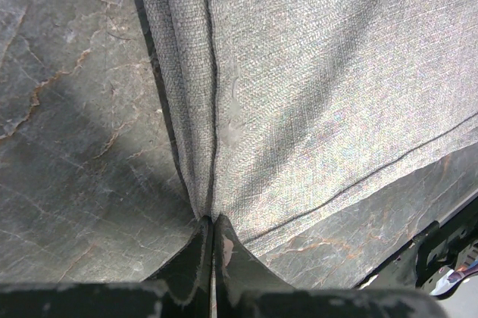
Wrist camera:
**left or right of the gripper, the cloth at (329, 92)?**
right

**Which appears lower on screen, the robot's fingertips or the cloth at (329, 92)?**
the robot's fingertips

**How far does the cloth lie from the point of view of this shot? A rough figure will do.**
15 centimeters

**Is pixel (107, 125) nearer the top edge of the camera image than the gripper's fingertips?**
yes

